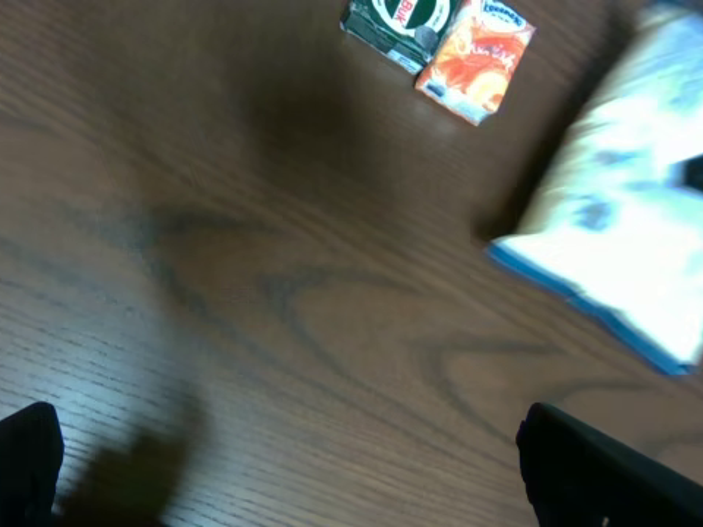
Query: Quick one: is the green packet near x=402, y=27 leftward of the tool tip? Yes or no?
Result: No
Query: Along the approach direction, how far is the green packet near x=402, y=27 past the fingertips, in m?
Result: The green packet near x=402, y=27: 0.256 m.
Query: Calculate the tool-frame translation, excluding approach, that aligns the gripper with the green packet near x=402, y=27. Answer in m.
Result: The gripper should go 0.072 m right and 0.076 m up.
